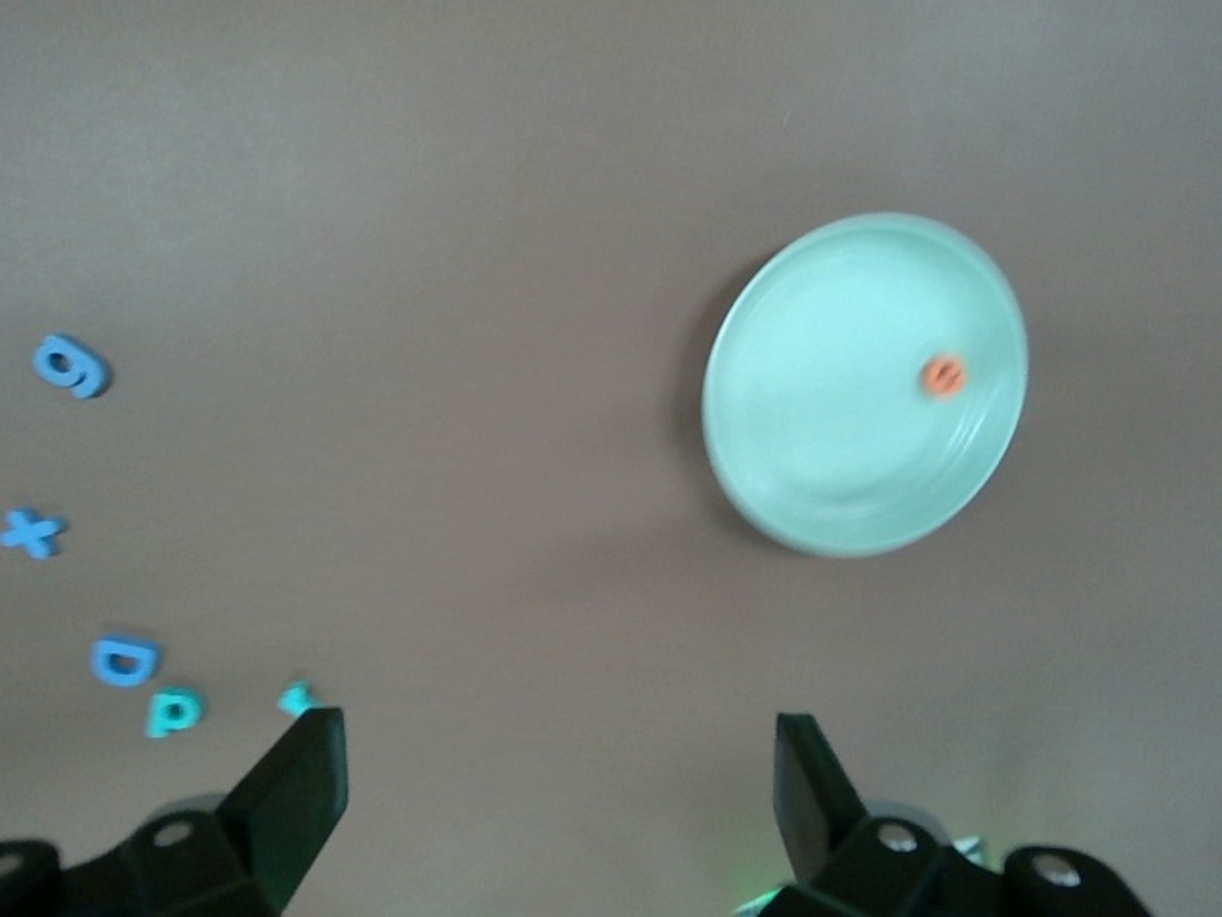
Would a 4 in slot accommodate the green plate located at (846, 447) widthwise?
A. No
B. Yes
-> A.
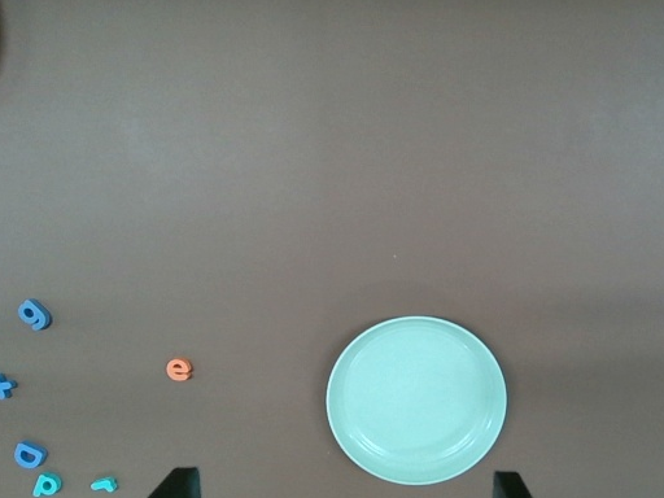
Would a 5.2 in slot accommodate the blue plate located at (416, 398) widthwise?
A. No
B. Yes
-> A.
